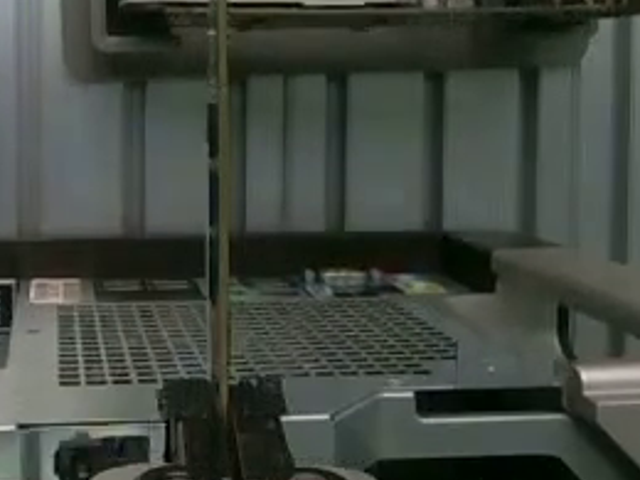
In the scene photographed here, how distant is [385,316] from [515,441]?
0.240ft

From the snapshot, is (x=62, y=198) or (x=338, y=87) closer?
(x=62, y=198)

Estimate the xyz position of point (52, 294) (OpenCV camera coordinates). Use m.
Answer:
(-0.091, 0.019, 0.324)

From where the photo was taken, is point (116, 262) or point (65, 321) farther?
point (116, 262)

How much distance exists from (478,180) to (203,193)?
0.11 meters

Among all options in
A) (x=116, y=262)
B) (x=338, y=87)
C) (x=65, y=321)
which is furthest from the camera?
(x=338, y=87)

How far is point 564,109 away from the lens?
0.41 m

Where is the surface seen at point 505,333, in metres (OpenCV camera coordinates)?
(0.053, 0.027, 0.304)

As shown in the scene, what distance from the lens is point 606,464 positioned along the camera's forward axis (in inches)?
9.98

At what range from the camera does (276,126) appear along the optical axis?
1.233ft

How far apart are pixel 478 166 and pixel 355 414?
7.62 inches

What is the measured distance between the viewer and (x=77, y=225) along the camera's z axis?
1.176ft

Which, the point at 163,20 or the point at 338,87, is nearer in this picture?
the point at 163,20

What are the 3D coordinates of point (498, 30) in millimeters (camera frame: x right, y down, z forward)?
(69, -82, 386)

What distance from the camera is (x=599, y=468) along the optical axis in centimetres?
25.4

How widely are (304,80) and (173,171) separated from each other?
0.06 m

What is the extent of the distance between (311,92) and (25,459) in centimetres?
21.3

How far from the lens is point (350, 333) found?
0.29 metres

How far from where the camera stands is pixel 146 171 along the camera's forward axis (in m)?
0.36

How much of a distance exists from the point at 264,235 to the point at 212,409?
22.5 centimetres

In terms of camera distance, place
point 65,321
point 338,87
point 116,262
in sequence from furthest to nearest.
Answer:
point 338,87 → point 116,262 → point 65,321

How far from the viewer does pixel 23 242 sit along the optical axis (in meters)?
0.34

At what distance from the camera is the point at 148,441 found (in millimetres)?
209
